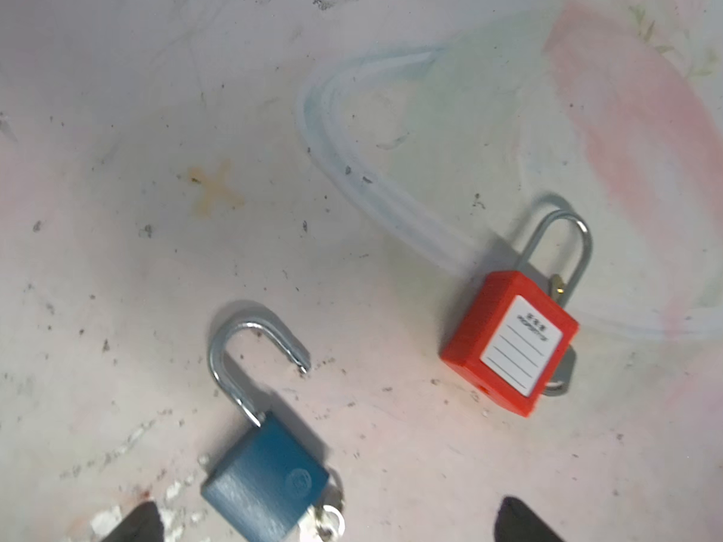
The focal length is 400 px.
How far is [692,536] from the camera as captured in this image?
226 mm

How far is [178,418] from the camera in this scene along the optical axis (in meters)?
0.15

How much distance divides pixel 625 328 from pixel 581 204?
63 millimetres

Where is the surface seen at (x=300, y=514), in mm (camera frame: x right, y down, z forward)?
(-24, 88, 149)

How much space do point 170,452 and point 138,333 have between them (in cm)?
4.5

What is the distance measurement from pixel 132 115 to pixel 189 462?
12.8cm

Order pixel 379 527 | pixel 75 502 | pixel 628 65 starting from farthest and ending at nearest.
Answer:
1. pixel 628 65
2. pixel 379 527
3. pixel 75 502

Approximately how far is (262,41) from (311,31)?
21mm

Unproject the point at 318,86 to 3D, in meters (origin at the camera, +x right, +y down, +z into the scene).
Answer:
(-0.020, -0.072, 0.171)

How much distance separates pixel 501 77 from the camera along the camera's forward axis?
198mm

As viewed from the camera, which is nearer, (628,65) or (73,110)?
(73,110)

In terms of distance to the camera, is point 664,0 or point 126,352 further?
point 664,0

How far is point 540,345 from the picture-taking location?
0.18 meters

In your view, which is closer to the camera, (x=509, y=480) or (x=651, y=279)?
(x=509, y=480)

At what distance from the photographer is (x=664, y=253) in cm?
22.5

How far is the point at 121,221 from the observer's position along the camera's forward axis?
0.15 meters

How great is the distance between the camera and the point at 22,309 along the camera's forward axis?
0.442ft

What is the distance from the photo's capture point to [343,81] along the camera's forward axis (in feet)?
0.57

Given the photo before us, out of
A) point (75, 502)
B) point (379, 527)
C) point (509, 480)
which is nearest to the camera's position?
point (75, 502)

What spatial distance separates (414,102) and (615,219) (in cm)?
11.8

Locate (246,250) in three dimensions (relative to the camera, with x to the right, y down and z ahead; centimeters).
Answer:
(-4.8, -0.7, 16.0)

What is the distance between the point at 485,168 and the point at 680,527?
0.674ft

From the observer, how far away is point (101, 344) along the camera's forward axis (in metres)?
0.14
